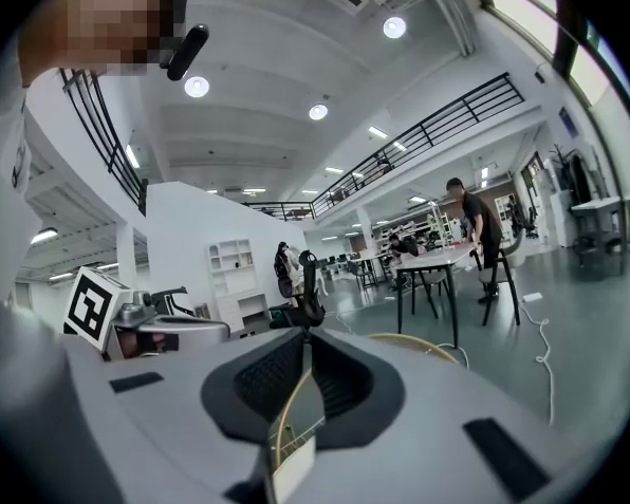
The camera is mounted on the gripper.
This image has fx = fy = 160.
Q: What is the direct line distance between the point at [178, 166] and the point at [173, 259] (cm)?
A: around 390.4 cm
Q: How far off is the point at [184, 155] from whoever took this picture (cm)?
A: around 362.7 cm
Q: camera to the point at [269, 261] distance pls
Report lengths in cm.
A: around 353.8 cm
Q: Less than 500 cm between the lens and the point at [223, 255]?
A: yes
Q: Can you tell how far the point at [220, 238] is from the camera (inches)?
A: around 114.7 in
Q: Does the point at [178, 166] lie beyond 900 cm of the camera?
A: no
